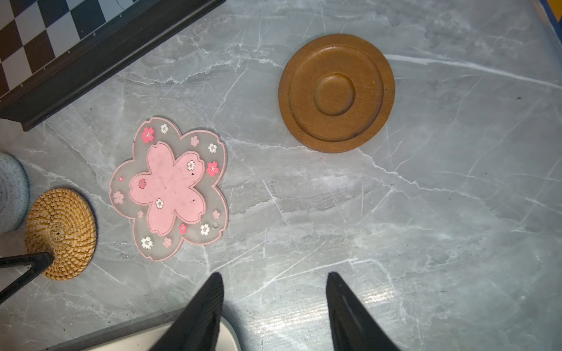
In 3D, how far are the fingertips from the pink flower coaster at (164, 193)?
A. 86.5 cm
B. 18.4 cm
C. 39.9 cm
B
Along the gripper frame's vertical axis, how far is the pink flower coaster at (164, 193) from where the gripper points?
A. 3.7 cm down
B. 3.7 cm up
A
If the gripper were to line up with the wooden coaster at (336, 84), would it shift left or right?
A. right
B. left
A
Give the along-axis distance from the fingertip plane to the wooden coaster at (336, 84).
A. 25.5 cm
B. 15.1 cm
B
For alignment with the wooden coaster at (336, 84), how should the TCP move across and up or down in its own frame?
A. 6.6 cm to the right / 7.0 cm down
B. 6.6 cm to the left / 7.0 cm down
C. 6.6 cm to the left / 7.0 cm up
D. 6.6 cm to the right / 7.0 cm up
D
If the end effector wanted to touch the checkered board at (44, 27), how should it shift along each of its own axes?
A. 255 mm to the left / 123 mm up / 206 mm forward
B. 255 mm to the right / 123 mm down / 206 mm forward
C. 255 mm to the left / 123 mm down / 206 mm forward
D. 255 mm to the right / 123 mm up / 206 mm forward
A
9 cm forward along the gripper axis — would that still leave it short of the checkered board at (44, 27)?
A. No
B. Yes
B
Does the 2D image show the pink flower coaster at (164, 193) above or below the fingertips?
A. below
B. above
B
